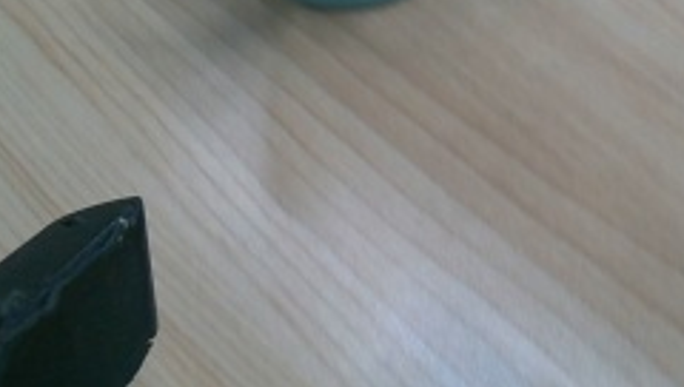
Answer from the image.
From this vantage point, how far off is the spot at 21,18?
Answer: Approximately 215 mm.
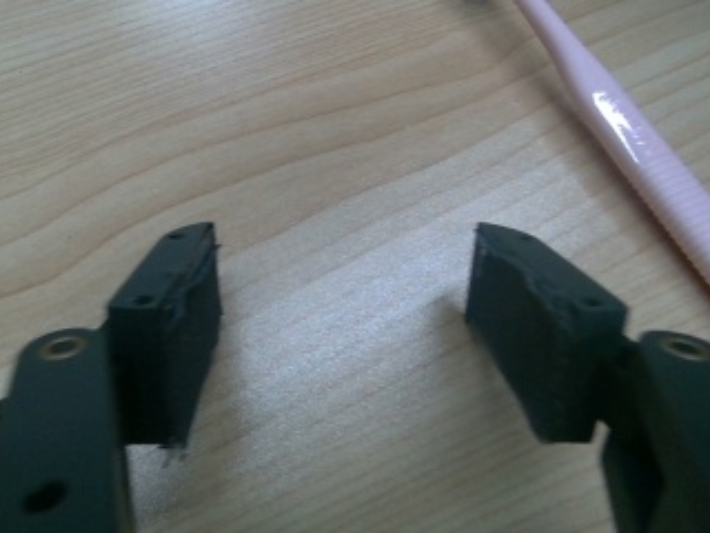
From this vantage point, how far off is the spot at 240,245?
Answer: Approximately 115 mm.
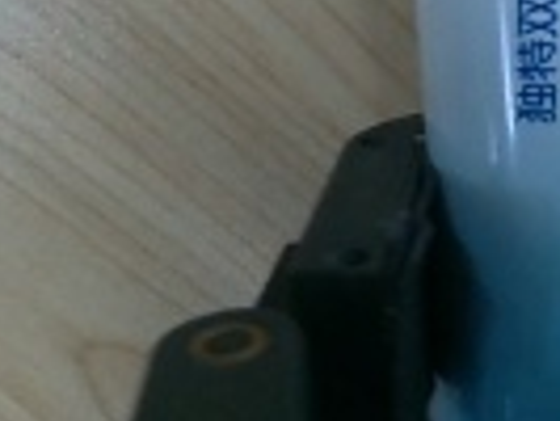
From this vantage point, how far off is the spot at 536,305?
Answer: Approximately 72 mm.
